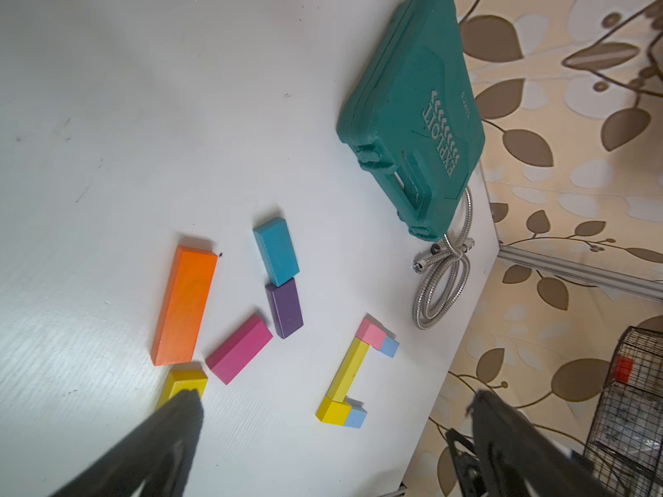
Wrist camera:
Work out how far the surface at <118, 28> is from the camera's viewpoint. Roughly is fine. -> approximately 0.17 m
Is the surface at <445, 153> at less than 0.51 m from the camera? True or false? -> true
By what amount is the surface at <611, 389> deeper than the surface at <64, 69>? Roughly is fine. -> approximately 0.38 m
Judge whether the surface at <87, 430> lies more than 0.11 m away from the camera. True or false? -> true
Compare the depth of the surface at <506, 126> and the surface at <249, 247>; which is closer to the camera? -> the surface at <249, 247>
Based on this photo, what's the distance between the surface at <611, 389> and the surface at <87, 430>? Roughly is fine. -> approximately 0.83 m
